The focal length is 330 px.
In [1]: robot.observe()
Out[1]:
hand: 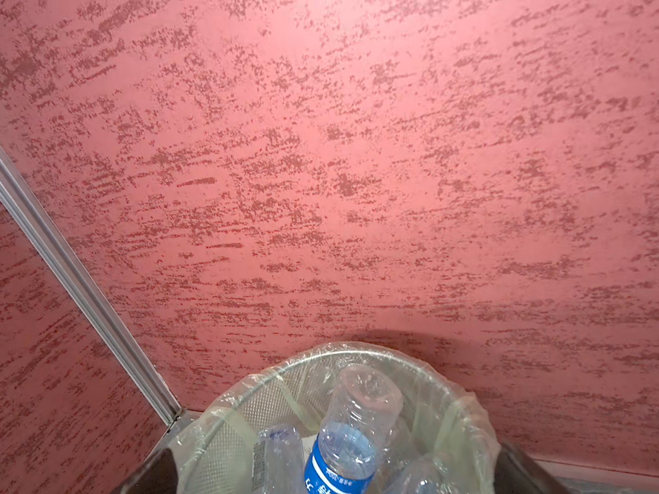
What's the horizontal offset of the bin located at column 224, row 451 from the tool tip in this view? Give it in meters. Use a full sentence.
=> The lateral shift required before the jaws line up with the bin located at column 224, row 451 is 0.106 m left.
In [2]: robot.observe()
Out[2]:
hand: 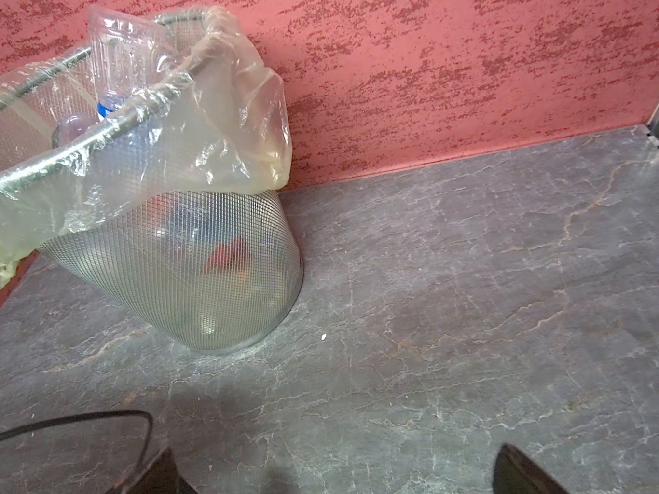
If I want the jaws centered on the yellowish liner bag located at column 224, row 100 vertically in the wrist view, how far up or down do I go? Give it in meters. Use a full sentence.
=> Measured in the wrist cam image, the yellowish liner bag located at column 224, row 100's vertical distance from the end effector's aim line is 0.091 m up.
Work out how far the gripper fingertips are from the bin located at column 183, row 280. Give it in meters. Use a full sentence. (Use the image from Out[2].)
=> The distance from the fingertips to the bin located at column 183, row 280 is 0.261 m.
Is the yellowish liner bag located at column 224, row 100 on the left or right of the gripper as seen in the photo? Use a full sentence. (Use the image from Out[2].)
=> For alignment with the yellowish liner bag located at column 224, row 100, the direction of travel is left.
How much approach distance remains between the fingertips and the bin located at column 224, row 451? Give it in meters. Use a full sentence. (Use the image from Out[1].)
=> Depth-wise, along the approach, the bin located at column 224, row 451 lies in front of the fingers by 0.164 m.
